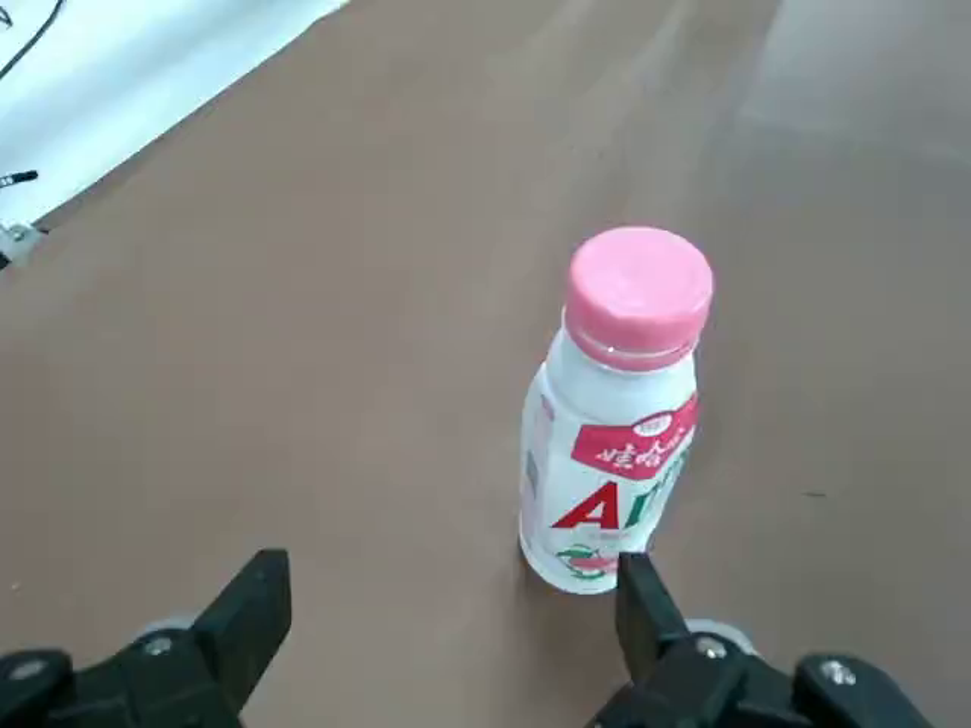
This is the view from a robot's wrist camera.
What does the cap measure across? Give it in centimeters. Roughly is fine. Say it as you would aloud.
Four centimetres
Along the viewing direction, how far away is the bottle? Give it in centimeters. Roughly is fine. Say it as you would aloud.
Twenty centimetres
